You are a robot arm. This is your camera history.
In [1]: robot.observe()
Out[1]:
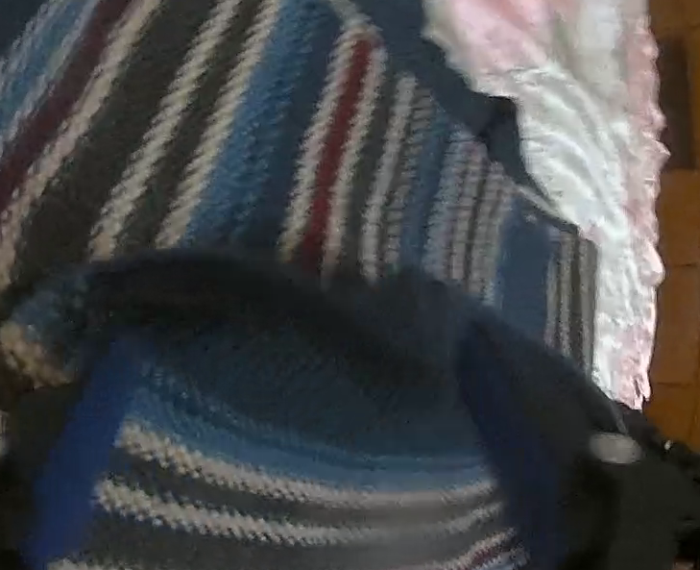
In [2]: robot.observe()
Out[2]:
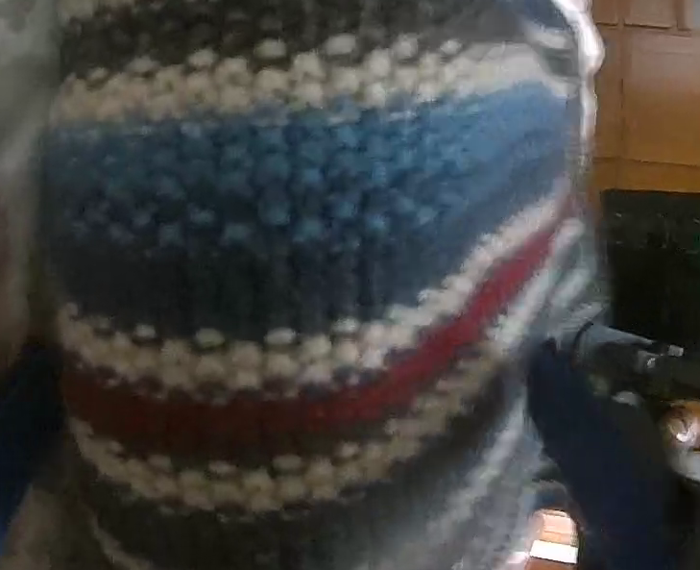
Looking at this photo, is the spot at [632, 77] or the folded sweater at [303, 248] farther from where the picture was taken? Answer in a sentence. Comparing how far the spot at [632, 77] and the folded sweater at [303, 248] are from the camera, the farther is the spot at [632, 77].
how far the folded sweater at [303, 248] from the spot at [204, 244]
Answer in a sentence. Measured point to point, the folded sweater at [303, 248] and the spot at [204, 244] are 1.3 cm apart.
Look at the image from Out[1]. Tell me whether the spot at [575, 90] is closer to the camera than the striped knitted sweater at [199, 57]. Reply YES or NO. NO.
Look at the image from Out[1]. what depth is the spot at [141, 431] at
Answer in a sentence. The distance between the camera and the spot at [141, 431] comes out to 16.5 cm.
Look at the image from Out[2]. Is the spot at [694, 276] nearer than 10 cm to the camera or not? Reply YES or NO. NO.
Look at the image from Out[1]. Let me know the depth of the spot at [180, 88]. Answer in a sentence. The picture puts the spot at [180, 88] at a depth of 17.5 cm.
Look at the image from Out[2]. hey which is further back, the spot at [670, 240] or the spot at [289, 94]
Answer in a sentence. Checking the spot at [670, 240] against the spot at [289, 94], the farther from the camera turns out to be the spot at [670, 240].
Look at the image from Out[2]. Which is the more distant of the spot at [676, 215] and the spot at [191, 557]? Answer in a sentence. As for the spot at [676, 215] and the spot at [191, 557], the farther away is the spot at [676, 215].
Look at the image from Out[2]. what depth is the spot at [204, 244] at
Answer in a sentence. From the lens, the spot at [204, 244] is about 7.5 cm away.
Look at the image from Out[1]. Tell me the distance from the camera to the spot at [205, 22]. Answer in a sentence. Measured from the camera, the spot at [205, 22] is 18.2 cm away.
